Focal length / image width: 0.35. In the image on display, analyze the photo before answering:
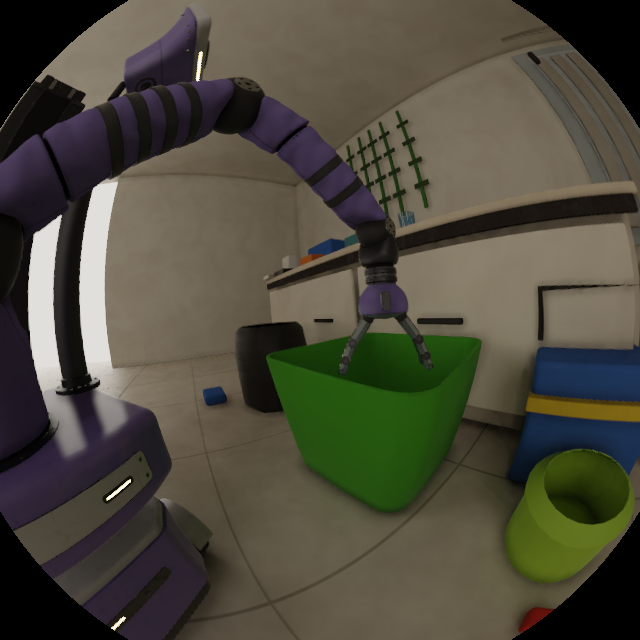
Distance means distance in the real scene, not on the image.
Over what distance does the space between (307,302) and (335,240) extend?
71.5 cm

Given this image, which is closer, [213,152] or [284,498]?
[284,498]

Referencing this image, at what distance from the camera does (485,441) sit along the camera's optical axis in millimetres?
537

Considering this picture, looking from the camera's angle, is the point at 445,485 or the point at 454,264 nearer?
the point at 445,485

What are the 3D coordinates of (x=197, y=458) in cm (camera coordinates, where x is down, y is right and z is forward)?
(49.1, -43.4, 60.8)

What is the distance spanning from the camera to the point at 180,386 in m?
1.409

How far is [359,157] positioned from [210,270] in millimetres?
2280

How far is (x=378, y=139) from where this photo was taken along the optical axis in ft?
5.856

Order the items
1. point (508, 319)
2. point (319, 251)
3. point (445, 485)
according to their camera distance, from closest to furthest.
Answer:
point (445, 485) → point (508, 319) → point (319, 251)

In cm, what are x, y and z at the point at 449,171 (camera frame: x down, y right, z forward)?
(-117.8, 102.8, 130.1)

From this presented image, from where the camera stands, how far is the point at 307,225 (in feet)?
10.141

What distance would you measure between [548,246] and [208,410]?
153.7 centimetres

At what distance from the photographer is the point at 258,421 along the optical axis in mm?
924

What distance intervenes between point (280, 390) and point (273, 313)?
139.0 cm

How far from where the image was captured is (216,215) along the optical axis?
102.67 inches

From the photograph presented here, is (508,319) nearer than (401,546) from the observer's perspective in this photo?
No

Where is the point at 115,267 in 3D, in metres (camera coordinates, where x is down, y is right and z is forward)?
(-0.641, -2.499, 1.885)

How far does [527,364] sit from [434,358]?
0.318 metres

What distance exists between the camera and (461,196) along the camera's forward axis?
1282 millimetres

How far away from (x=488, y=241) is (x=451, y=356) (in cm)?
38.0

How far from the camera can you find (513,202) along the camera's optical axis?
1.373 feet

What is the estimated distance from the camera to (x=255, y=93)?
18.4cm

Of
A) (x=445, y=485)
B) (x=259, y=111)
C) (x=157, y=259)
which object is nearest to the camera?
(x=259, y=111)
